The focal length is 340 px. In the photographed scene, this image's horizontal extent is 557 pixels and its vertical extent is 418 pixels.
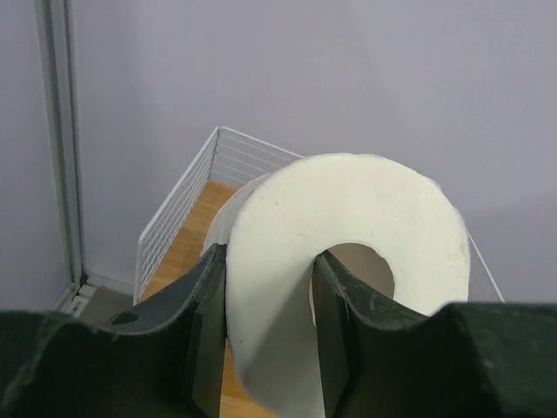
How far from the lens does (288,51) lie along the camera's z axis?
0.444m

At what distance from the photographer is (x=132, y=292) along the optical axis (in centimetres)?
73.3

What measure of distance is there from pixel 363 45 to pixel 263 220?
395mm

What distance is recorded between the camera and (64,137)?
51.8cm

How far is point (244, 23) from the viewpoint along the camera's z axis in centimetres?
42.8

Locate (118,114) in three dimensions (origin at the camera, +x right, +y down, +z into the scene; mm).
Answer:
(-242, -145, 511)

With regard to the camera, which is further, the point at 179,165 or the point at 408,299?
the point at 179,165

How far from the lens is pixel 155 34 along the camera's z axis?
1.450 feet

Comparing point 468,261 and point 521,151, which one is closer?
point 468,261

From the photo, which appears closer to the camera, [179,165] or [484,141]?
[484,141]

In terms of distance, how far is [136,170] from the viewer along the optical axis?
0.569 m

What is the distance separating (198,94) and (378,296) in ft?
1.517

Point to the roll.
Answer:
(348,261)

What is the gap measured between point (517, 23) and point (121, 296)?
80.2cm

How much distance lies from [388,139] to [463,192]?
15.8 cm

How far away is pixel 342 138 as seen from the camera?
509 mm

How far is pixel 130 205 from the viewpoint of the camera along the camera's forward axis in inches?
24.26

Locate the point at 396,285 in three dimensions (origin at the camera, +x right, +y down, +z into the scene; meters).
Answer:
(0.046, 0.029, 0.134)
